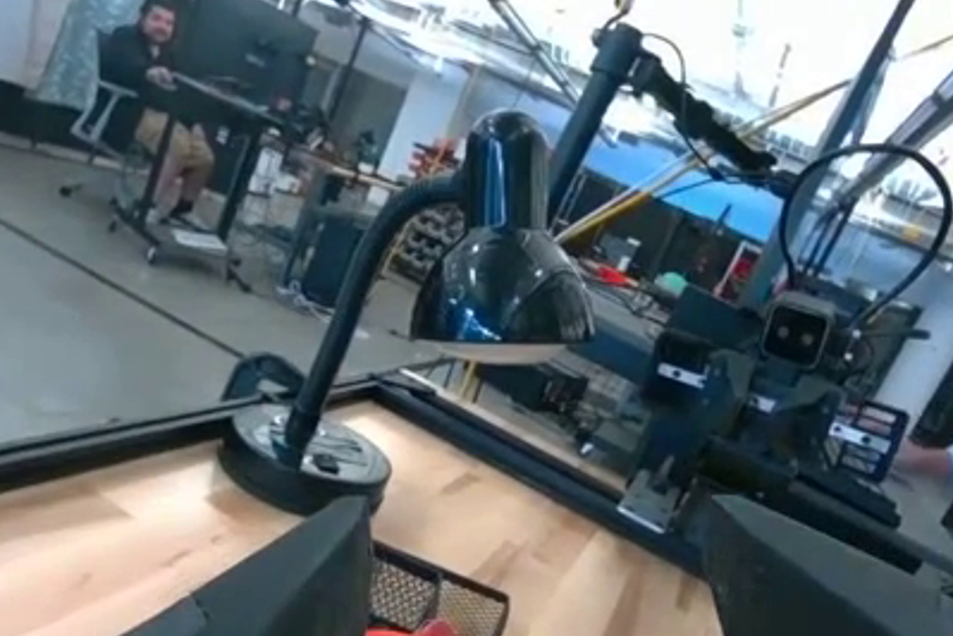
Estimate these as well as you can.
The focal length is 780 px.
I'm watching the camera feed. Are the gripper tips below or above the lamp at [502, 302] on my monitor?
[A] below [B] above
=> [A]
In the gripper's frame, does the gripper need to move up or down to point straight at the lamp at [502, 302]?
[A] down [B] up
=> [A]
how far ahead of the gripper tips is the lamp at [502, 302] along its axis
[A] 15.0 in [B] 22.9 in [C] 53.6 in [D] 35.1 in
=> [A]
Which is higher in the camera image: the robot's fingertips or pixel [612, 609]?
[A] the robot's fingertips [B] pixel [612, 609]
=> [A]
